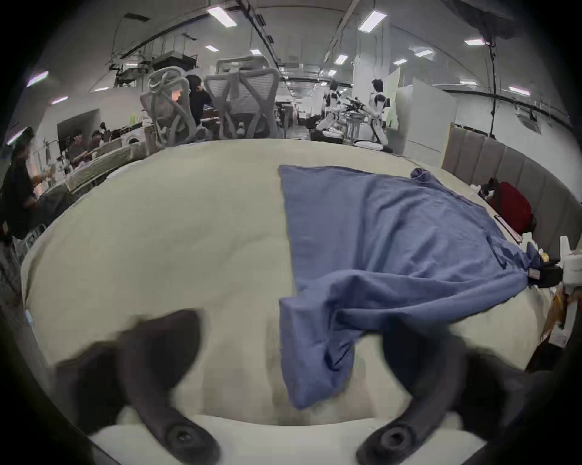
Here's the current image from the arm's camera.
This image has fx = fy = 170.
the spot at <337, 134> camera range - 329.2 centimetres
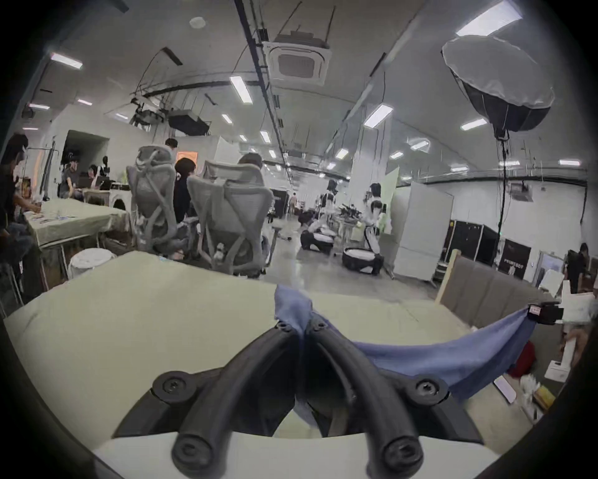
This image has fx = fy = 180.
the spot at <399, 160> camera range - 560.9 centimetres
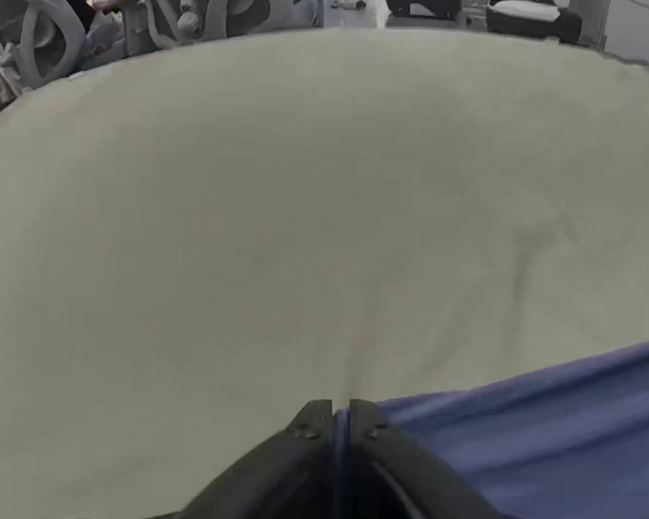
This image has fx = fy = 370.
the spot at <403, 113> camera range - 34.3 centimetres
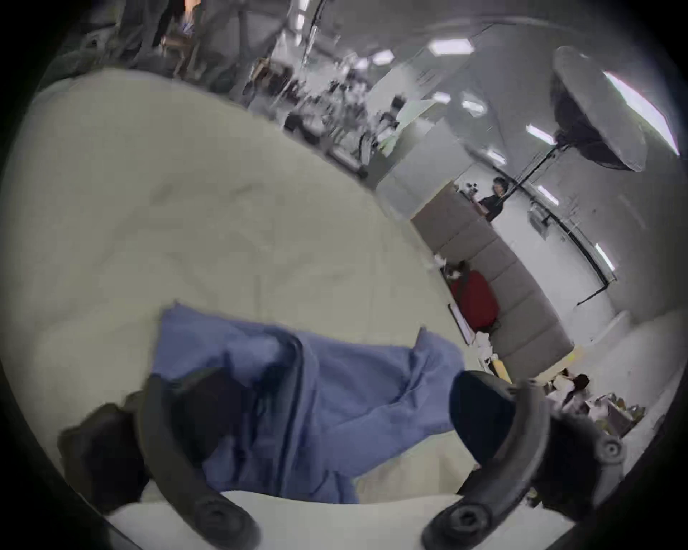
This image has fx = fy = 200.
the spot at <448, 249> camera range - 100.1 centimetres
